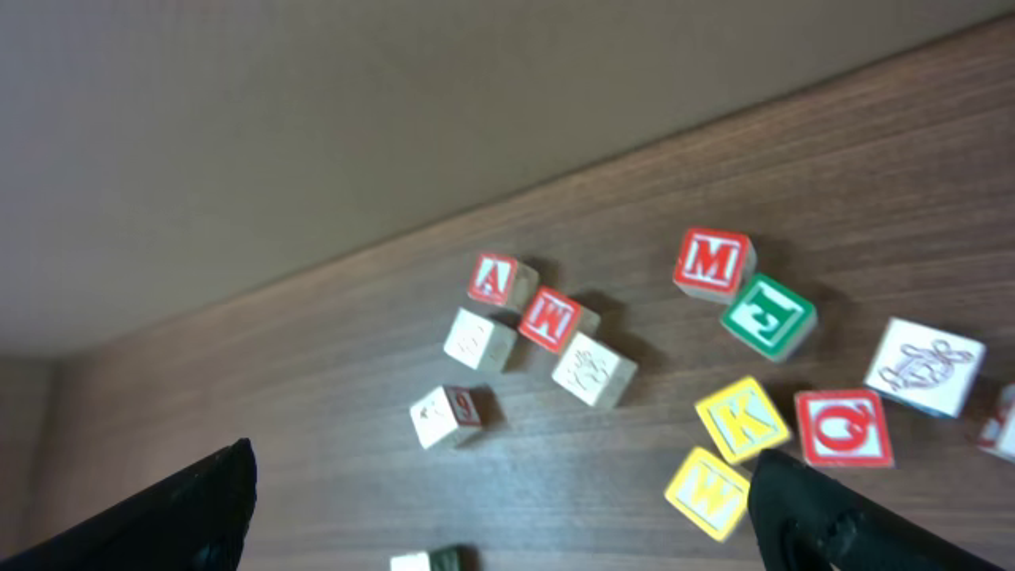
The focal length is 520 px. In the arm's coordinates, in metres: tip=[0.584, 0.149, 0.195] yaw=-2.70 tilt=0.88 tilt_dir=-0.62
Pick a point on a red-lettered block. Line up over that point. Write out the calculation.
Red-lettered block: at (841, 414)
Going straight down, the gripper lands at: (693, 457)
Offset right in the picture ≈ 0.061 m
Offset up in the picture ≈ 0.017 m
Picture right, in the arm's axes = (cos(yaw), sin(yaw)) = (cos(-2.70), sin(-2.70)) = (-0.904, -0.427)
Picture up, in the arm's axes = (-sin(yaw), cos(yaw)) = (0.427, -0.904)
Move = offset right * picture right + offset up * picture up = 0.061 * (-0.904, -0.427) + 0.017 * (0.427, -0.904) = (-0.048, -0.041) m
New position = tip + move = (0.584, 0.149) + (-0.048, -0.041) = (0.536, 0.108) m
Distance to move = sqrt((-0.048)^2 + (-0.041)^2) = 0.063 m
Lined up before moving (within 0.02 m)? 0.063 >= 0.02, so no
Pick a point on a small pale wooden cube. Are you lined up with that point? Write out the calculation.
Small pale wooden cube: at (593, 371)
Going straight down, the gripper lands at: (693, 457)
Offset right in the picture ≈ -0.047 m
Offset up in the picture ≈ 0.042 m
Picture right, in the arm's axes = (cos(yaw), sin(yaw)) = (cos(-2.70), sin(-2.70)) = (-0.904, -0.427)
Picture up, in the arm's axes = (-sin(yaw), cos(yaw)) = (0.427, -0.904)
Move = offset right * picture right + offset up * picture up = -0.047 * (-0.904, -0.427) + 0.042 * (0.427, -0.904) = (0.060, -0.018) m
New position = tip + move = (0.584, 0.149) + (0.060, -0.018) = (0.644, 0.131) m
Distance to move = sqrt(0.060^2 + (-0.018)^2) = 0.063 m
Lined up (within 0.02 m)? 0.063 >= 0.02, so no
